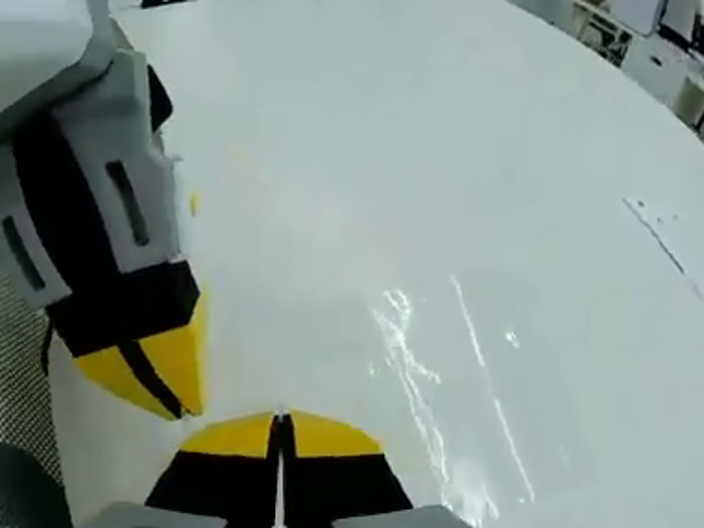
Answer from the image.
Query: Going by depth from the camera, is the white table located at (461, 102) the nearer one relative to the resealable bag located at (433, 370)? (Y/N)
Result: N.
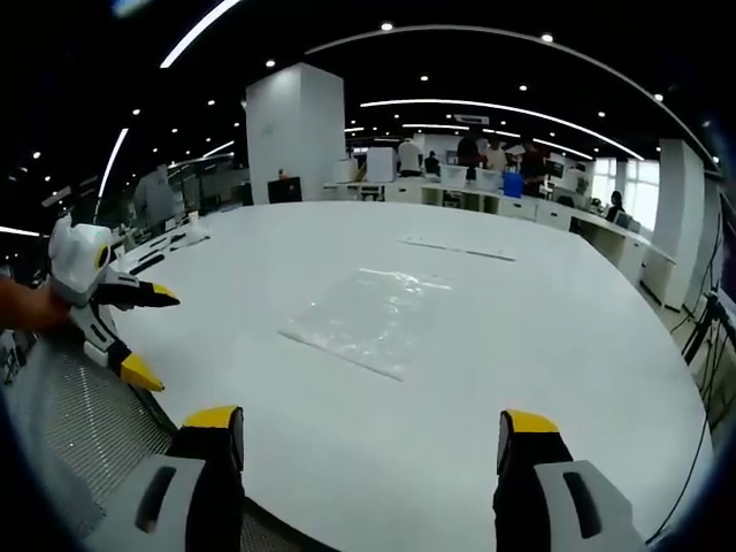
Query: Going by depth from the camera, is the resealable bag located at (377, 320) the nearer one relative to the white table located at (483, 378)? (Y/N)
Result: N.
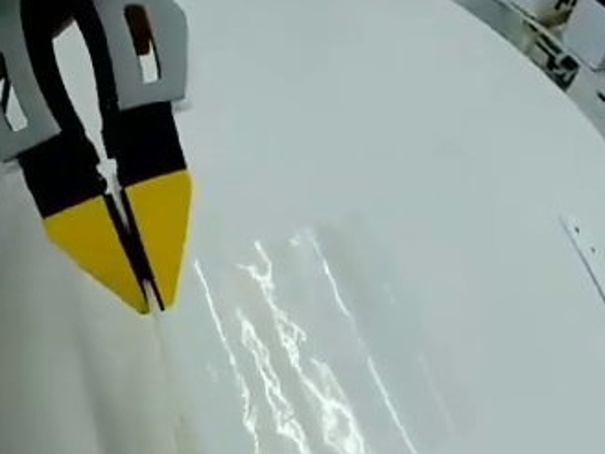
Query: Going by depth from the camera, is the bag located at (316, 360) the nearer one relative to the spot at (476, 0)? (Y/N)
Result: Y.
